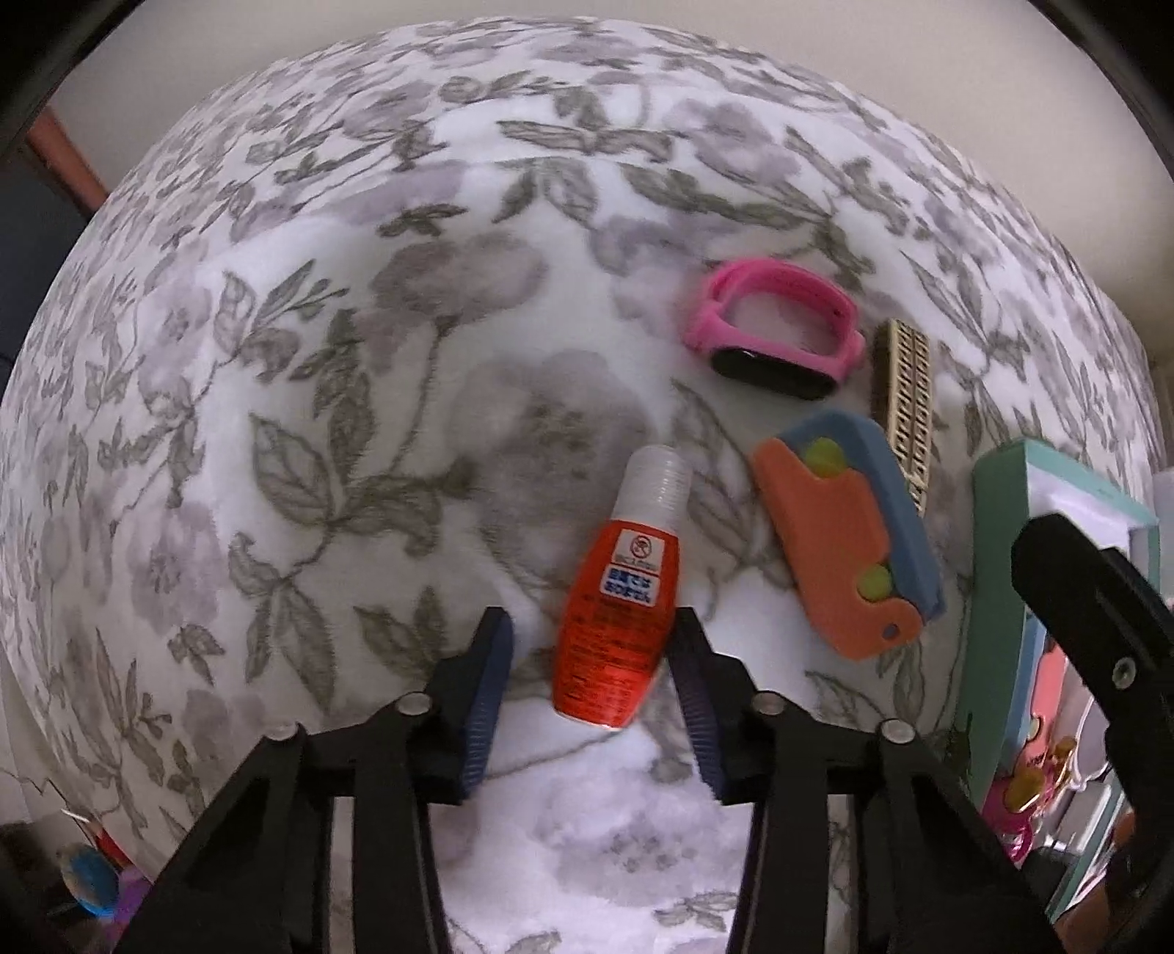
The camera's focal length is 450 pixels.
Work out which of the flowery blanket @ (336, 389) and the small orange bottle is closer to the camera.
The small orange bottle.
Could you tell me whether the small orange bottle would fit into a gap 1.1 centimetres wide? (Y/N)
N.
